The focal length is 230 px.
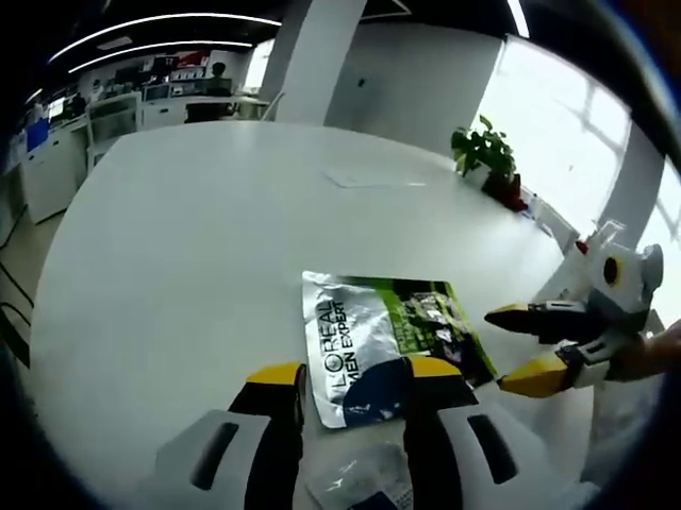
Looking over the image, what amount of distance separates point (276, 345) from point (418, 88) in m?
3.121

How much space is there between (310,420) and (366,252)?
0.169m

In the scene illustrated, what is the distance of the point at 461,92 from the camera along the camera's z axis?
1853 mm

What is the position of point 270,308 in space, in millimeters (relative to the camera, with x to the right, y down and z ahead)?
(-51, 37, 147)

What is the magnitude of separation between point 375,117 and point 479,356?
10.721ft

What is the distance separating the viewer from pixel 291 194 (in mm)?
283

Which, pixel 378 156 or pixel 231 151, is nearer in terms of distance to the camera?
pixel 231 151

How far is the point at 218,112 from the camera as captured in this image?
206.4cm

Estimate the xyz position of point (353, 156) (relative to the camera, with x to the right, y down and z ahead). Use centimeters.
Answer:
(2.3, -25.5, 54.4)

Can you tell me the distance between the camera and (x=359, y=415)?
0.104 metres

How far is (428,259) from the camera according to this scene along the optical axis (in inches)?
10.20

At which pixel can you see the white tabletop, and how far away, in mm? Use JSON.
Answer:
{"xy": [192, 244], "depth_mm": 165}

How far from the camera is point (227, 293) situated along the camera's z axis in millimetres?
144

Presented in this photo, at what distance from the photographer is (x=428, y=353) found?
5.91 inches

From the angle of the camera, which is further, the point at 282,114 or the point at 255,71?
the point at 255,71

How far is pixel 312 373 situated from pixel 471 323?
164mm

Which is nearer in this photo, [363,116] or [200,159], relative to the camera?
[200,159]

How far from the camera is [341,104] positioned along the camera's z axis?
295.1 centimetres

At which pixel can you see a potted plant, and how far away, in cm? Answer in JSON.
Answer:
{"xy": [484, 154], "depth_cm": 79.0}

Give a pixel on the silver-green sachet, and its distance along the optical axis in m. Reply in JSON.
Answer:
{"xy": [388, 340], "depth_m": 0.150}
